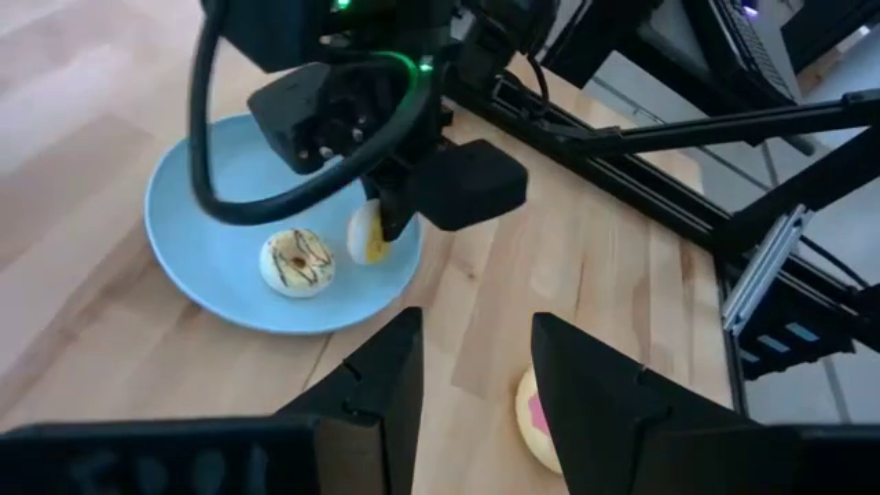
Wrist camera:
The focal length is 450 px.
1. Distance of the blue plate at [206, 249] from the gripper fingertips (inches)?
9.6 in.
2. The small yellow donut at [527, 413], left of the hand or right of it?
Right.
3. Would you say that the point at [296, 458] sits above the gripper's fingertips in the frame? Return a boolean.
False.
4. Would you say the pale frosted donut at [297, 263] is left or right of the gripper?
Left.
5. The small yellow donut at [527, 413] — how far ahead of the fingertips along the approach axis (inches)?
6.0 in.
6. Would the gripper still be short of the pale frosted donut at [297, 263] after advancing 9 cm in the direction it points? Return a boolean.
True
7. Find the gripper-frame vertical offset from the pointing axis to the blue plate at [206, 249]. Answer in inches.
1.6 in down.
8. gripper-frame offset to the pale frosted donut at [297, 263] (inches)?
4.2 in left, 2.0 in down, 6.9 in forward.
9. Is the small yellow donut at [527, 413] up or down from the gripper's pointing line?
Down.
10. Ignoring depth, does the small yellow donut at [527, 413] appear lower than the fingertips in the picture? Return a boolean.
True.
